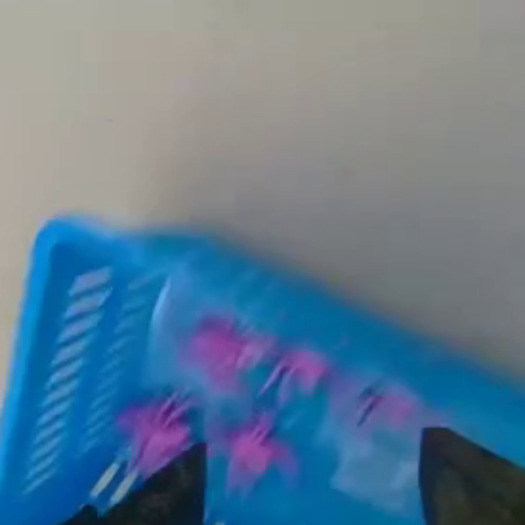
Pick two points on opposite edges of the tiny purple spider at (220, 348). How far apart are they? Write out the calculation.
Real size ~ 2.0 cm
Edge pixels: (195, 333), (249, 366)
Size in the image = sqrt((249 - 195)**2 + (366 - 333)**2) = 63 px
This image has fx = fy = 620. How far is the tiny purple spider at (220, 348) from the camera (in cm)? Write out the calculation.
Distance = focal length * real size / size in the image = 620 * 2.0 / 63 = 19.7 cm
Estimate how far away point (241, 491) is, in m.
0.219
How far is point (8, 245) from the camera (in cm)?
20.6
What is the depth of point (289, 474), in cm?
21.1
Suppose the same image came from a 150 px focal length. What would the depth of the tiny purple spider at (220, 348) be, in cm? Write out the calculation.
Distance = focal length * real size / size in the image = 150 * 2.0 / 63 = 4.8 cm
